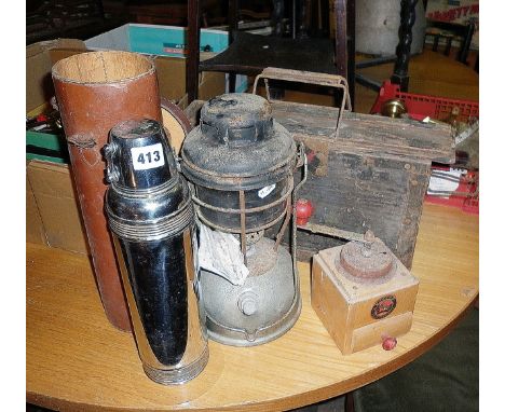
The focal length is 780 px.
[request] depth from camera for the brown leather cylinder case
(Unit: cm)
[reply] 99.8 cm
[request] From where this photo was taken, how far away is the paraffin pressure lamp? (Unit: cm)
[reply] 102.4 cm
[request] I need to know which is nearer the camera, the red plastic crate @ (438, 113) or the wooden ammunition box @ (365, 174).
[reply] the wooden ammunition box
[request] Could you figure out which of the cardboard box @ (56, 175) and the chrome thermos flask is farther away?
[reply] the cardboard box
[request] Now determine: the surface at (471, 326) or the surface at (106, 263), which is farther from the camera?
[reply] the surface at (471, 326)
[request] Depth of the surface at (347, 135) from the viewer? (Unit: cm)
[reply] 117.6 cm
